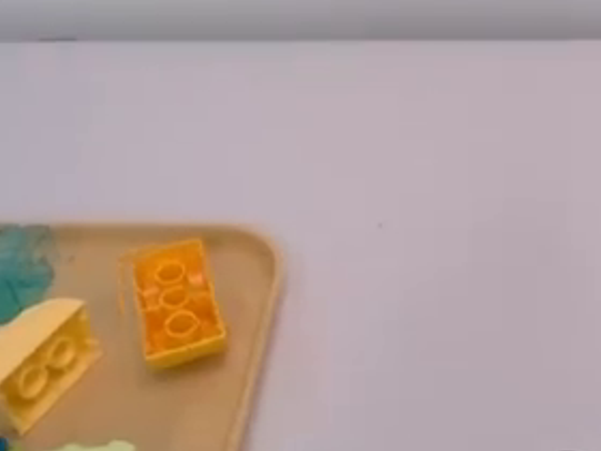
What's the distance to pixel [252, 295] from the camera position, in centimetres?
Approx. 39.2 centimetres
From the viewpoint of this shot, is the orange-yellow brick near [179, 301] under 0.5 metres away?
Yes
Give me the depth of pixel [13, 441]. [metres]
Approx. 0.350 metres
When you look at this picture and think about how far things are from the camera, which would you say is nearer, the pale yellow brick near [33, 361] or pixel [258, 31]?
The pale yellow brick near [33, 361]
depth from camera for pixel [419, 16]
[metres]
Approx. 0.564 metres
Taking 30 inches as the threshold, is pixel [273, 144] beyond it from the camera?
No
